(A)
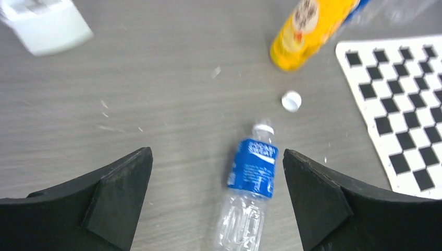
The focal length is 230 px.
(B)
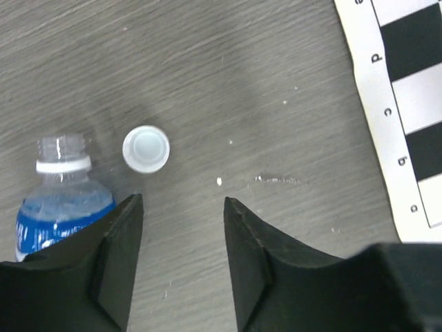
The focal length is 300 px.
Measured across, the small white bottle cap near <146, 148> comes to 31 millimetres.
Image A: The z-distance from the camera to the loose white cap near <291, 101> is 401 millimetres.
